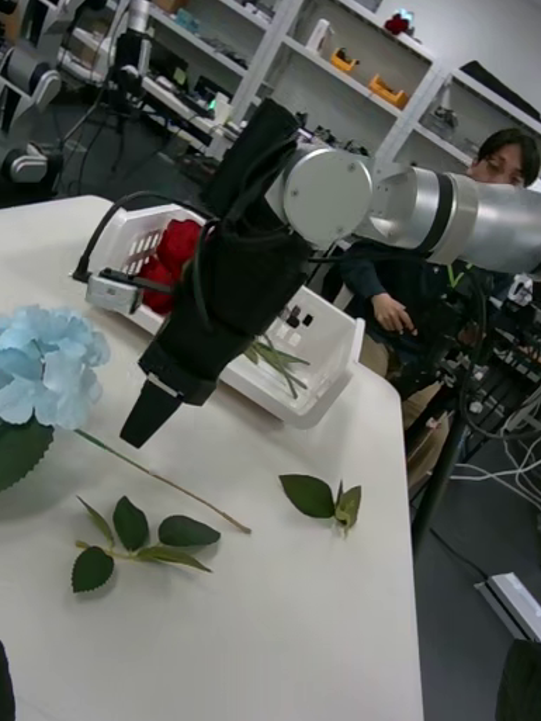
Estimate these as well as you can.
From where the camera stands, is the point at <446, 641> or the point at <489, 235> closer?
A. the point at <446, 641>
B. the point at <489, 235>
B.

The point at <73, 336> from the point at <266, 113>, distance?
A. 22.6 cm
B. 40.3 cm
A.

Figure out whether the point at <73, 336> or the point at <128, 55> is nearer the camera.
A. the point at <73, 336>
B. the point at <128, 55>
A.

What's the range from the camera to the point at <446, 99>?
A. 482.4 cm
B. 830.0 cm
A.

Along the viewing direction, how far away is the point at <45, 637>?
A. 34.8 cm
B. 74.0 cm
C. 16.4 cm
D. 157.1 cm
A.

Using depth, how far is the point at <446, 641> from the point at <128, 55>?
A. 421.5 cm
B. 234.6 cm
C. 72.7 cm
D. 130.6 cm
B.

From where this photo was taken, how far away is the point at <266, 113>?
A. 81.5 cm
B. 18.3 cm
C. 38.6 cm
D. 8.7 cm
C.

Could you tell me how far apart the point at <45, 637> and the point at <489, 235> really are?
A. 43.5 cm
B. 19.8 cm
A.

